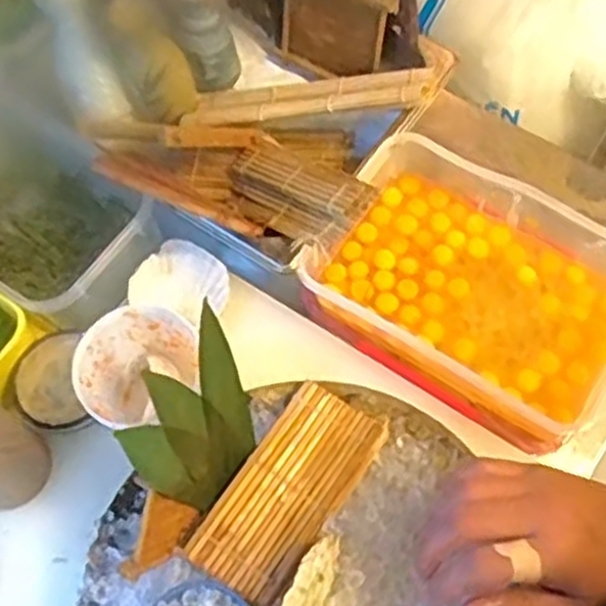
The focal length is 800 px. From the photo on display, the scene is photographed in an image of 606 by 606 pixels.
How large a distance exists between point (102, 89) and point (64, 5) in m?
0.072

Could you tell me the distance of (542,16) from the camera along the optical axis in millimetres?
762

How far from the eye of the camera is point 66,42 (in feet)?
2.330

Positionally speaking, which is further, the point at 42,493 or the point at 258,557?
the point at 42,493

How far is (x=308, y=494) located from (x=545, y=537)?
166mm

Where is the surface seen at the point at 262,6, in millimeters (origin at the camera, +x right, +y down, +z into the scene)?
(-39, -286, 789)

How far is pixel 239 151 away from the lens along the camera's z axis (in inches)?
27.13

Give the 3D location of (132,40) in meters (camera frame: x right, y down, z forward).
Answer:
(-0.145, -0.224, 0.703)

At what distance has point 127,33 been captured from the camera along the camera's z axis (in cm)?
70.0

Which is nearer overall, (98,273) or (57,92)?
(98,273)

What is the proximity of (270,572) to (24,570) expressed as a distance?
0.648ft

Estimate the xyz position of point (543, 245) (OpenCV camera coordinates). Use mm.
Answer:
(192, -46, 630)

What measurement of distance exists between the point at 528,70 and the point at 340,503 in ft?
1.658

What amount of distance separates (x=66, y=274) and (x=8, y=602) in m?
0.268

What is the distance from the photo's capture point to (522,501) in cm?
44.3

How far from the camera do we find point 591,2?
797 millimetres

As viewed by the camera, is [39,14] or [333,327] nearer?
[333,327]

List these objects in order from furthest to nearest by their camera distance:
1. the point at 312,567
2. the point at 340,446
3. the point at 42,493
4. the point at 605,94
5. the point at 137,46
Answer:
the point at 605,94 > the point at 137,46 > the point at 42,493 > the point at 340,446 > the point at 312,567

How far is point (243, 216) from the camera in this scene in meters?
0.671

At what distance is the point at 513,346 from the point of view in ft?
2.002

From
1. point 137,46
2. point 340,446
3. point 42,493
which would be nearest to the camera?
point 340,446

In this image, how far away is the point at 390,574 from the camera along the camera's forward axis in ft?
1.641

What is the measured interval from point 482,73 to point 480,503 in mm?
504
